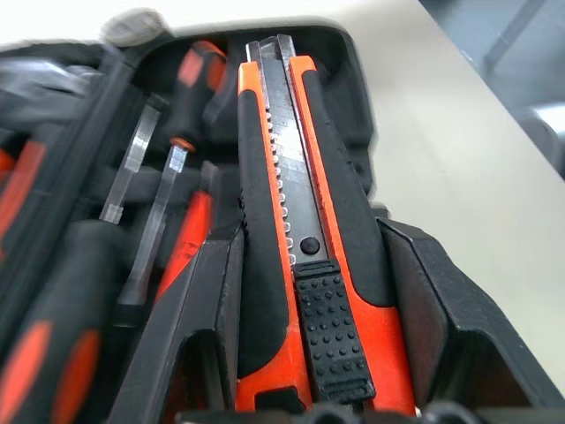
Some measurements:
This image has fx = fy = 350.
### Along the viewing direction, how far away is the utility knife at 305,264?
Close to 85 mm.

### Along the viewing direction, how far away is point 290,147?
Close to 111 mm.

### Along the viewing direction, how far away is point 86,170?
Close to 168 mm.

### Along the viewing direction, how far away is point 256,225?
Close to 94 mm.

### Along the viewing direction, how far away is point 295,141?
Close to 112 mm.

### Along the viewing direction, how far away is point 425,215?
Close to 160 mm.

